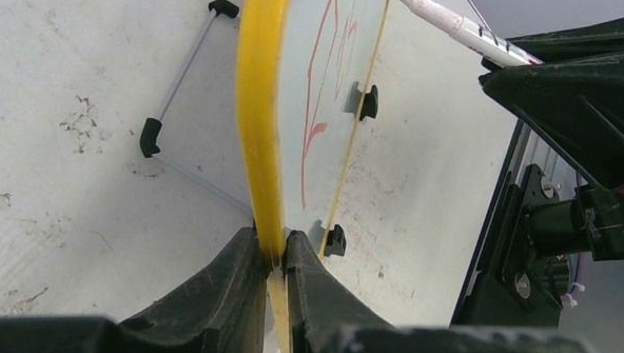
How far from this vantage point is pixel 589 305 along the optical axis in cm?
61.8

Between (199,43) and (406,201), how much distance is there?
23.9 cm

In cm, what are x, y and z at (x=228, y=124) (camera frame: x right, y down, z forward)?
(-6.3, -3.9, 34.2)

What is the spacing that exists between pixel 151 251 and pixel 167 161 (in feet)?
0.201

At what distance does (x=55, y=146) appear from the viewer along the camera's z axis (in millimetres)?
261

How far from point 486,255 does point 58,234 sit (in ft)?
1.374

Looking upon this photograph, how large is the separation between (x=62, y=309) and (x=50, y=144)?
9.5cm

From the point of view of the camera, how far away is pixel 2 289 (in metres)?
0.227

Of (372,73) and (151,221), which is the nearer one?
(151,221)

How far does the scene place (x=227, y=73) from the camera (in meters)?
0.353

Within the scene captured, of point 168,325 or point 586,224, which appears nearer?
point 168,325

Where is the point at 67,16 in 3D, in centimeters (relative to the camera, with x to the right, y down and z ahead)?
(-15.8, -10.3, 28.7)

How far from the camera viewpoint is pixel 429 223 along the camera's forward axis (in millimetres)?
460

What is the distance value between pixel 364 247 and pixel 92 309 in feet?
0.732

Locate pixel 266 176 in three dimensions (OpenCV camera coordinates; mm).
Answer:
(-9, 0, 87)

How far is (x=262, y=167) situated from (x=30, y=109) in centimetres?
23.6

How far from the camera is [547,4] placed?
0.672m

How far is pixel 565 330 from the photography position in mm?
562

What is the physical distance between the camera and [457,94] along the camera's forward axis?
1.836 feet

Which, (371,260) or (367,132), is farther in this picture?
(367,132)

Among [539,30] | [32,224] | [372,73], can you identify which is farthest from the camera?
[539,30]

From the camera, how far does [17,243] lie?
23.7cm

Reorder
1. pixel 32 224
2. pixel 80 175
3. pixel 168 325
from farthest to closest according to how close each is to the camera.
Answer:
pixel 80 175, pixel 32 224, pixel 168 325
